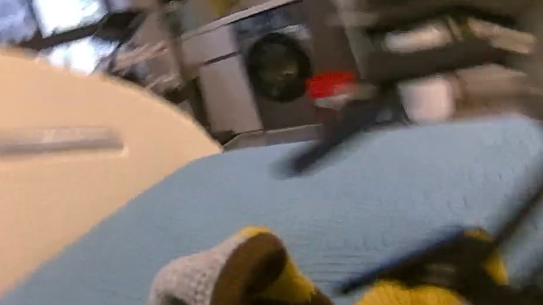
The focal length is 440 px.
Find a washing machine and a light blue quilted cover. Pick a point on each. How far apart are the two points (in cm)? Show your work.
Washing machine: pixel (276, 65), depth ≈ 278.2 cm
Light blue quilted cover: pixel (346, 194), depth ≈ 59.9 cm
Offset across the image ≈ 90.6 cm
Depth offset = 278.2 - 59.9 = 218.3 cm
Straight-line distance = √(offset across the image² + depth offset²) = √(90.6² + 218.3²) = 236.4 cm
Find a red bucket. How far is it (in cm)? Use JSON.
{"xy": [331, 83], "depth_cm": 239.1}
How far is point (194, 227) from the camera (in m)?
0.685
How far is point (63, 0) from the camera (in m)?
2.847
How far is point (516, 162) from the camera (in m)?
0.498
